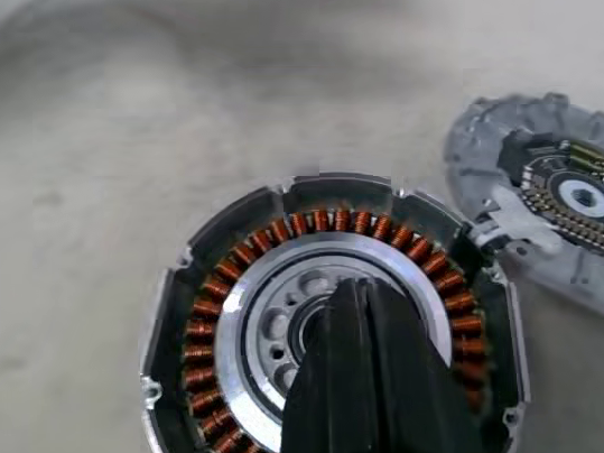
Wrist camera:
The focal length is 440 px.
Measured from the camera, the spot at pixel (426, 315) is 0.111m away.
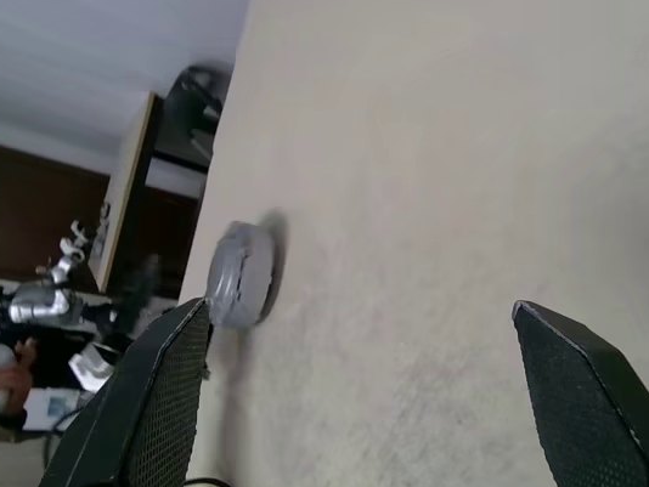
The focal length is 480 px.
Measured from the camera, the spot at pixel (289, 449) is 0.337m away.
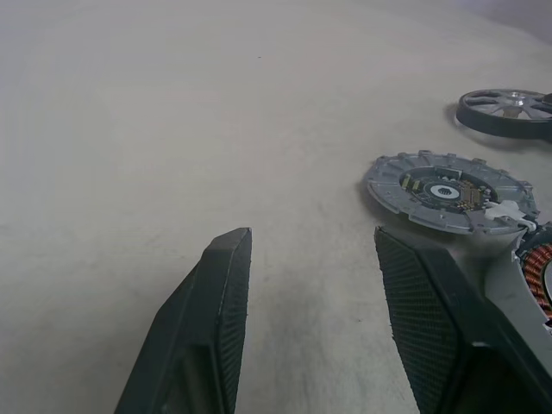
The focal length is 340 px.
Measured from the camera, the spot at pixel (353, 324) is 0.128m away.
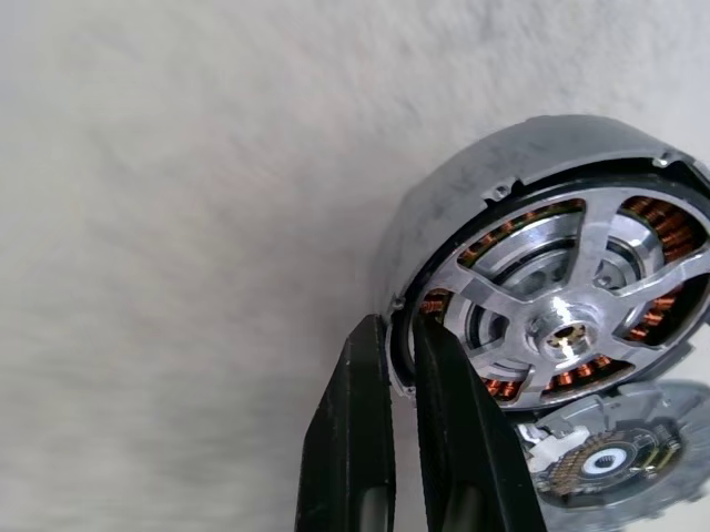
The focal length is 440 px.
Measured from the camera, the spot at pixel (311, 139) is 0.129m away.
